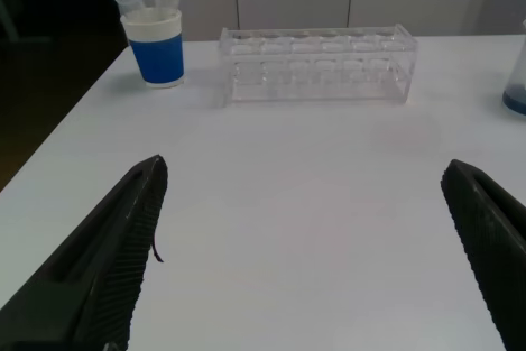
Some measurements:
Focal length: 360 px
How wide must the gripper open to fit around the white-and-blue paper cup at (154, 36)? Use a full sentence.
Answer: Edge to edge, the white-and-blue paper cup at (154, 36) spans 0.063 meters.
How long is the white-and-blue paper cup at (154, 36) in actual size? Use a full sentence.
Answer: The actual length of the white-and-blue paper cup at (154, 36) is close to 0.100 meters.
I'd like the distance from the camera to the white-and-blue paper cup at (154, 36). Use a full sentence.
Answer: The white-and-blue paper cup at (154, 36) lies at roughly 0.460 meters from the camera.
